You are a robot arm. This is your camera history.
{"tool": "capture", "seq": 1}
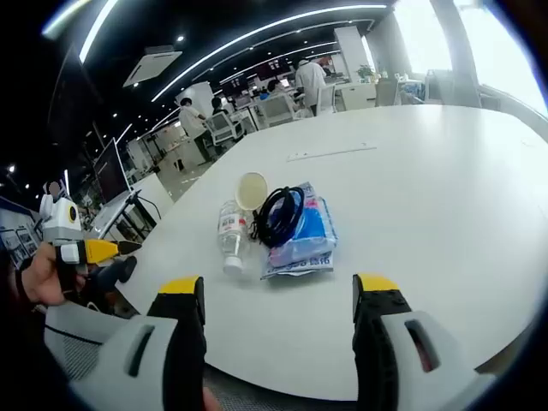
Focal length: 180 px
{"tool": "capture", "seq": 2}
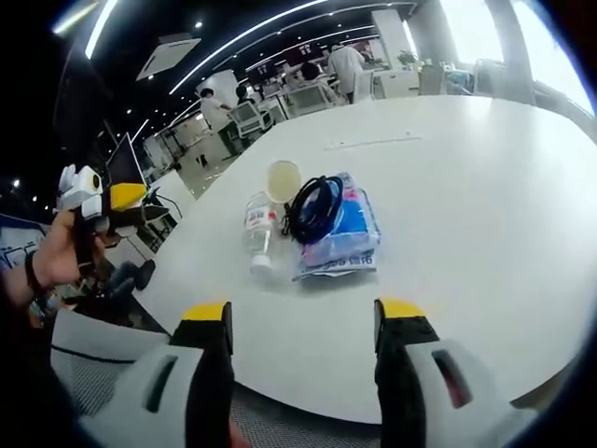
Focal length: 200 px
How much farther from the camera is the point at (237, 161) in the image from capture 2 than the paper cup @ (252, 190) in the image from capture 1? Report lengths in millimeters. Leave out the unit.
461
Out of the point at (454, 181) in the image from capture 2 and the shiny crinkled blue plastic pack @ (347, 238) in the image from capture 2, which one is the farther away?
point at (454, 181) in the image from capture 2
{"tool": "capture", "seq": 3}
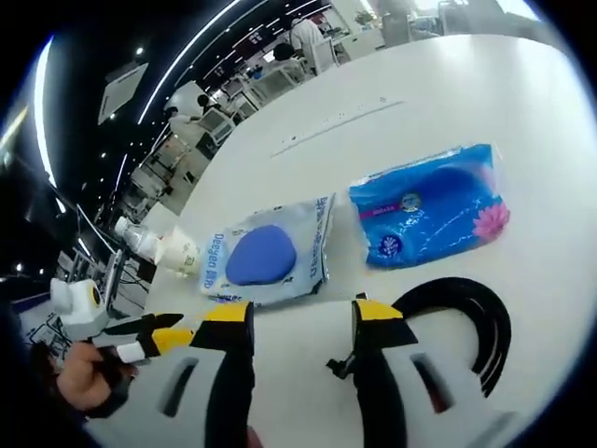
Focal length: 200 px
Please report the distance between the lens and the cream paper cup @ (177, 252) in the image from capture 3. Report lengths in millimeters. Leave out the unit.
260
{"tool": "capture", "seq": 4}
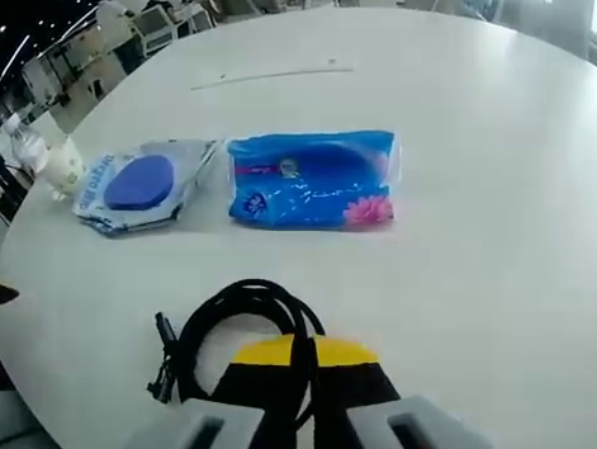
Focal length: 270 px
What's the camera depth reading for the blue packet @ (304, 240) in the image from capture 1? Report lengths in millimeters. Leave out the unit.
241
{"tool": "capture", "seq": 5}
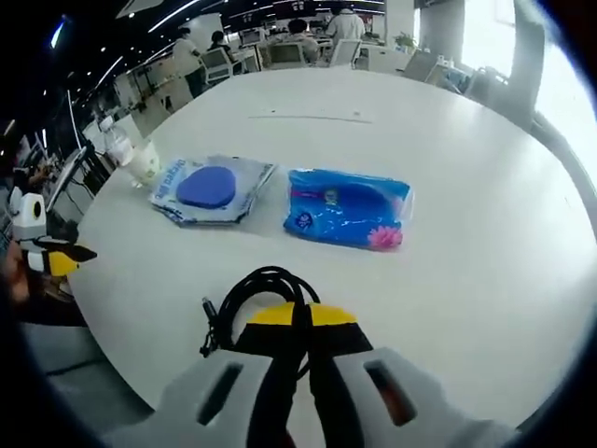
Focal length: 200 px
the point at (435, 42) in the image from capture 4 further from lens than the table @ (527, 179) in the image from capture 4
yep
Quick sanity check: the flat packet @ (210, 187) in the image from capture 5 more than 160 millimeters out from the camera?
yep
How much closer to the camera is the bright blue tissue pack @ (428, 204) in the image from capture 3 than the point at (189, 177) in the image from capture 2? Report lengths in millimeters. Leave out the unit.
4154
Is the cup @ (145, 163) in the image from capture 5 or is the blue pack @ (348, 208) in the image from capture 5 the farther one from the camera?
cup
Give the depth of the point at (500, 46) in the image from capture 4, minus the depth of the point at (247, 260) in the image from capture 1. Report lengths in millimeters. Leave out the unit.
103
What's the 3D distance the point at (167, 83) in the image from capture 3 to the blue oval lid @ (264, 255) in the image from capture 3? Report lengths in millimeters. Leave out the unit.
5445
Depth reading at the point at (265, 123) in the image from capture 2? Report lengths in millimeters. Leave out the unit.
2741
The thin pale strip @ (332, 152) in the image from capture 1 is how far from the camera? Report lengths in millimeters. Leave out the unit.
523
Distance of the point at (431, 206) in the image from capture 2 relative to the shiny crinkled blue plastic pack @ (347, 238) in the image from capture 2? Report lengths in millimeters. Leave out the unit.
153
